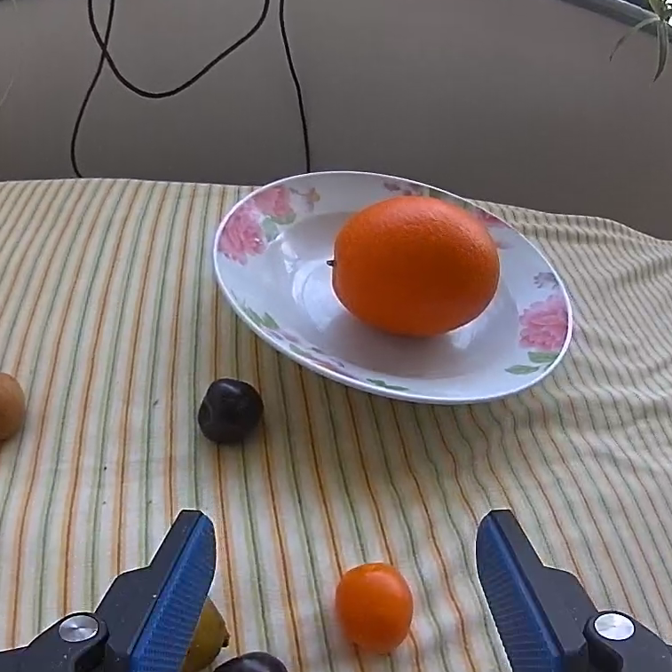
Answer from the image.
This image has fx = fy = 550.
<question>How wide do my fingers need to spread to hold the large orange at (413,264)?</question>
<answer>roughly 7.4 cm</answer>
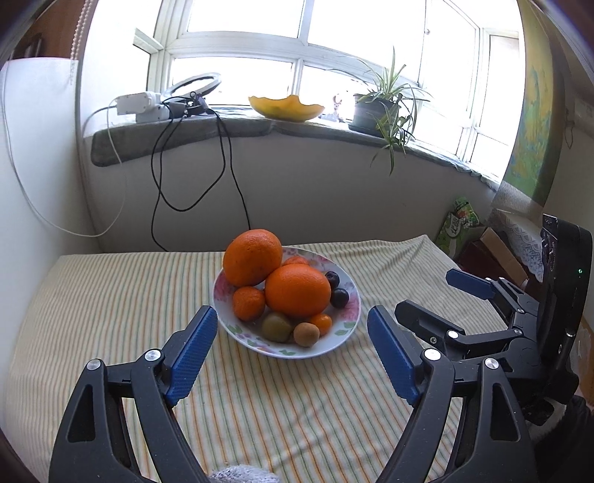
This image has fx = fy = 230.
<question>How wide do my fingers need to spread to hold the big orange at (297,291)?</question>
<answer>roughly 7.2 cm</answer>
